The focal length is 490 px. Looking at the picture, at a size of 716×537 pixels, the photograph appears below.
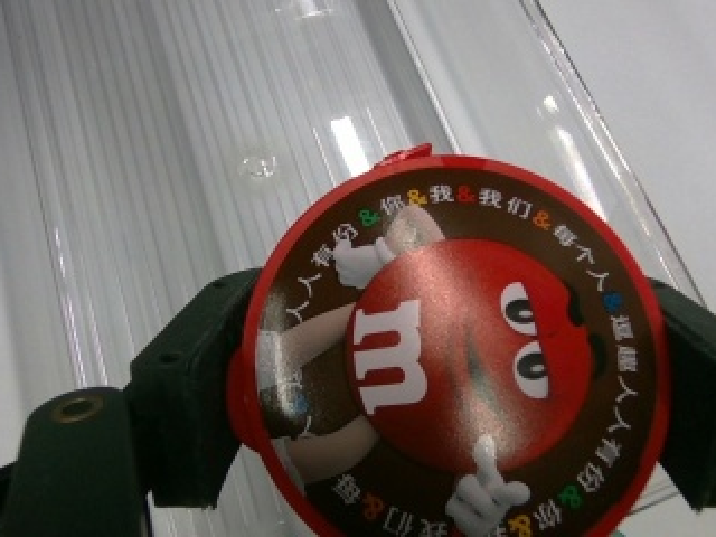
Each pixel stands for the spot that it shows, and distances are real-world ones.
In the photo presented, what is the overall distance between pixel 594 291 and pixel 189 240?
0.477 ft

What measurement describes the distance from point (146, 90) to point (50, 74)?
0.126ft

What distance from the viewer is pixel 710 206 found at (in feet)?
0.597

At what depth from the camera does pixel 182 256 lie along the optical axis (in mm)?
177

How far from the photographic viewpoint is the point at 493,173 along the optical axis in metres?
0.071

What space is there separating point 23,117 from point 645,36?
0.851ft

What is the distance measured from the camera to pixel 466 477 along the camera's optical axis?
6.7 centimetres

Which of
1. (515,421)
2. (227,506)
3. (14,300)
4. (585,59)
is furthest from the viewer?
(585,59)

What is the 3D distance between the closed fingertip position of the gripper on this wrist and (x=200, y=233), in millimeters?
101

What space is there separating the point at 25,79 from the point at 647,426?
0.237 m

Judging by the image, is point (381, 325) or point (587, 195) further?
point (587, 195)

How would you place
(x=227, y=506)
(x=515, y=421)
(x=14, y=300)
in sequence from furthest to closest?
(x=14, y=300), (x=227, y=506), (x=515, y=421)

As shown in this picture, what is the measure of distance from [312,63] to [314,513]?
17.9 centimetres

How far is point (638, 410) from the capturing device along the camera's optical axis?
0.218 feet

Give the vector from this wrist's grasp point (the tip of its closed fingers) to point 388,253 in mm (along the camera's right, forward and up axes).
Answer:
(-12, -40, 8)

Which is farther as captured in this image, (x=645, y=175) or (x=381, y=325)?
(x=645, y=175)

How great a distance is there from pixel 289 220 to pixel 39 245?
88 mm

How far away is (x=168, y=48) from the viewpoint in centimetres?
20.3

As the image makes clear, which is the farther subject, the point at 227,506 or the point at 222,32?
the point at 222,32

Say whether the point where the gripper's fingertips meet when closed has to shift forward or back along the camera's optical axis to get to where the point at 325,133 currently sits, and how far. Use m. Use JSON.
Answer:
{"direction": "forward", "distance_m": 0.080}

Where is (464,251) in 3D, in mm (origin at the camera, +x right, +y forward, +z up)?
(16, 71, 2)

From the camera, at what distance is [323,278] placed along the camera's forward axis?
72mm

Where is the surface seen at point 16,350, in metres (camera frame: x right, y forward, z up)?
(-0.113, 0.168, -0.027)

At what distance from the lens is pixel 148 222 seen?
7.11 inches

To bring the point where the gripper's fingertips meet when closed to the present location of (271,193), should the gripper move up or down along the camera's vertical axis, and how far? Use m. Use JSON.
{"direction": "up", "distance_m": 0.034}

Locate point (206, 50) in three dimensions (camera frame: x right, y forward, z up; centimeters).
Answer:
(-6.1, 20.3, 8.9)

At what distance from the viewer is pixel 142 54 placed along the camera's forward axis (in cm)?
20.2
